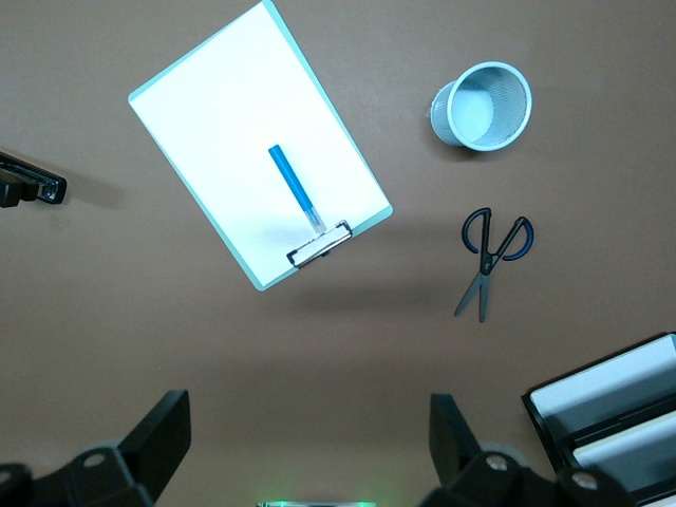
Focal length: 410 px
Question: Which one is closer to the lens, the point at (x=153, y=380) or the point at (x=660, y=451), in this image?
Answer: point at (x=660, y=451)

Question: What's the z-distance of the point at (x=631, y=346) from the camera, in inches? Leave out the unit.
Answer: 23.5

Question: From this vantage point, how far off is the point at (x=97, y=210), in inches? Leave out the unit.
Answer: 22.1

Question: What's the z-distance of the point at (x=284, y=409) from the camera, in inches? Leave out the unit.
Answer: 24.9

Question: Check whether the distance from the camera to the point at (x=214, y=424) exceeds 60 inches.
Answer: No.

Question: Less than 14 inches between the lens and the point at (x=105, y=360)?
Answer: No.

